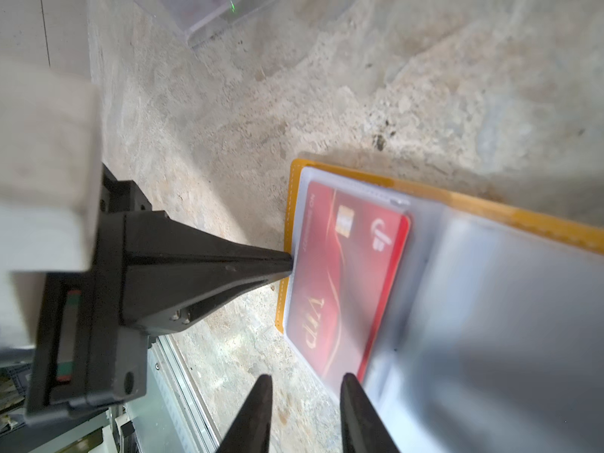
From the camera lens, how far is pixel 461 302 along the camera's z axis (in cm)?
8.4

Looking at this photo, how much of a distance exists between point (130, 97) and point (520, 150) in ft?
1.25

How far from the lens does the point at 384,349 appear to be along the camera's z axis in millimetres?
100

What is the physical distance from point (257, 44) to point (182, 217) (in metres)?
0.17

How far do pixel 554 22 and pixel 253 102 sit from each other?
0.447 feet

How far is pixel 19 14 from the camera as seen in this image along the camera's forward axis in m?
0.41

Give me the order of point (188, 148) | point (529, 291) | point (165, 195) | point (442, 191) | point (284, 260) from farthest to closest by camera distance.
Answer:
point (165, 195), point (188, 148), point (284, 260), point (442, 191), point (529, 291)

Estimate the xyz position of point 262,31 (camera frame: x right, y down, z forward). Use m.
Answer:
(-0.023, -0.102, 0.151)

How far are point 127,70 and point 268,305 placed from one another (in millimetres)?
317

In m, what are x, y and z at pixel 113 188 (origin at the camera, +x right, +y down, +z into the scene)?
(-0.096, -0.018, 0.131)

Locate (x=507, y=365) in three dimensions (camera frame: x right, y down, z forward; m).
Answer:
(0.063, 0.040, 0.076)

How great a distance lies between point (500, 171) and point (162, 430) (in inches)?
22.23

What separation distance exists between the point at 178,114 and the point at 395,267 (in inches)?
9.10

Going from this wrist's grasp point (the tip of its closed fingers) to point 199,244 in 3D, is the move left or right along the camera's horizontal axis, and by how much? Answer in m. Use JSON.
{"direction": "left", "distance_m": 0.047}

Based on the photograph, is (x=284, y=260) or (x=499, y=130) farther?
(x=284, y=260)

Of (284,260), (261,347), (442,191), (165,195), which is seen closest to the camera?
(442,191)

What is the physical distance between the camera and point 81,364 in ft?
0.28

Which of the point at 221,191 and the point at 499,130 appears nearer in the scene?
the point at 499,130

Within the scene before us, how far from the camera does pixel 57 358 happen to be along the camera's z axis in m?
0.09

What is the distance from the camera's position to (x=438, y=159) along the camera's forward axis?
0.10 meters

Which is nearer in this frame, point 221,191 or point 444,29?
point 444,29

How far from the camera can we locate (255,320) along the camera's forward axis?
19.2cm

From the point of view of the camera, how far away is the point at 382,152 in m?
0.11

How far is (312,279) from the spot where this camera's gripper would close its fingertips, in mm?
48

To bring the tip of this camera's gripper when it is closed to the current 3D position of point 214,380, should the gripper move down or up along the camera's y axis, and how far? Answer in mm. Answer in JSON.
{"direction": "down", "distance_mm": 95}

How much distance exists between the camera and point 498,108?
8.3cm

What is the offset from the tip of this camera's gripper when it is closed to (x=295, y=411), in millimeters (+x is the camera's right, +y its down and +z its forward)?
(-3, 65, 81)
